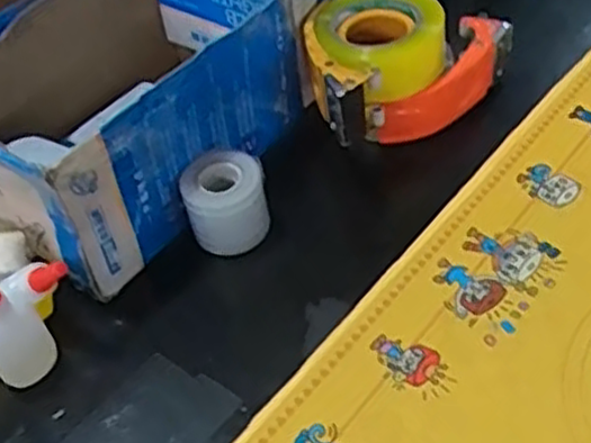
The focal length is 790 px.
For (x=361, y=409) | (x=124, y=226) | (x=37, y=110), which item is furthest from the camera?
(x=37, y=110)

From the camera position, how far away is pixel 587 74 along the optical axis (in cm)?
77.1

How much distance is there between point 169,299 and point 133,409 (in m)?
0.098

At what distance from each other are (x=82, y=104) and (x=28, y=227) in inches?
6.20

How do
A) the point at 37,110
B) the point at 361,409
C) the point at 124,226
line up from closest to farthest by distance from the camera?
the point at 361,409, the point at 124,226, the point at 37,110

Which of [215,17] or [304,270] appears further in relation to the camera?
[215,17]

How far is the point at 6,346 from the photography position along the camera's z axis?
1.911ft

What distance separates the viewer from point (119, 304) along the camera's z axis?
0.654 meters

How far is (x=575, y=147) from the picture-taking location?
0.711 metres

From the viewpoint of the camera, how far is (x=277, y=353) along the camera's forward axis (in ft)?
2.002

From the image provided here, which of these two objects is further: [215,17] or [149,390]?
[215,17]

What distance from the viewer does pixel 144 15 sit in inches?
30.14

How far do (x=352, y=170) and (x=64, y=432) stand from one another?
14.21 inches

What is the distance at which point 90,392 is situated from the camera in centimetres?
59.8

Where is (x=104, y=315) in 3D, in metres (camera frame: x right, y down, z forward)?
(-0.155, 0.076, 0.647)

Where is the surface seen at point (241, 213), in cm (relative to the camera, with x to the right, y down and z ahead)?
(-4.4, -0.7, 64.8)

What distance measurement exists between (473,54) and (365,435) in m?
0.368

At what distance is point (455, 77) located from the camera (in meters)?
0.714

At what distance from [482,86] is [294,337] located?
0.315 meters

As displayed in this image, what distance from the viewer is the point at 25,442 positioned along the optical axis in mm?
582

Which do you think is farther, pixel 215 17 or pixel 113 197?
pixel 215 17

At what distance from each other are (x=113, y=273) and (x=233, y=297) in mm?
99

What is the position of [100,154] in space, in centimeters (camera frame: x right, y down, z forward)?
(-13.7, -4.7, 56.1)
